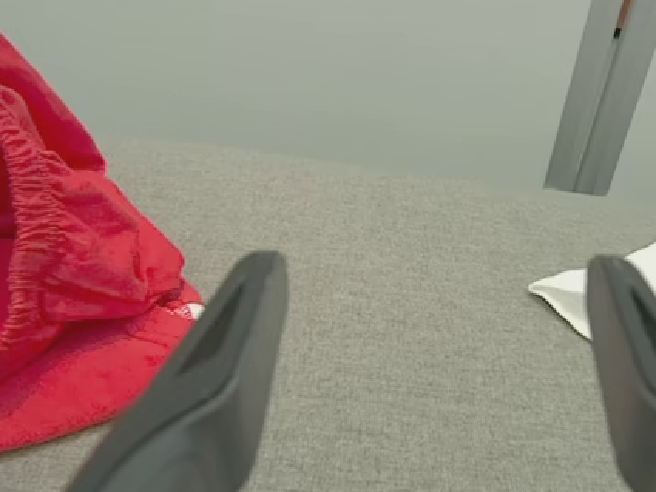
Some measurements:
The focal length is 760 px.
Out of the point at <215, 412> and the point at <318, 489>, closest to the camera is the point at <215, 412>.
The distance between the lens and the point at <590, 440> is 11 inches.
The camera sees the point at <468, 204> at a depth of 18 inches.
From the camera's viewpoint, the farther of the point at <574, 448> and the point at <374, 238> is the point at <374, 238>.
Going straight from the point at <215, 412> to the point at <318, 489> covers 7 inches.
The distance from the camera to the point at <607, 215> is 18 inches.
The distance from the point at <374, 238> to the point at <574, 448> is 6 inches.
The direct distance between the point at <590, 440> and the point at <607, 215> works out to 9 inches.
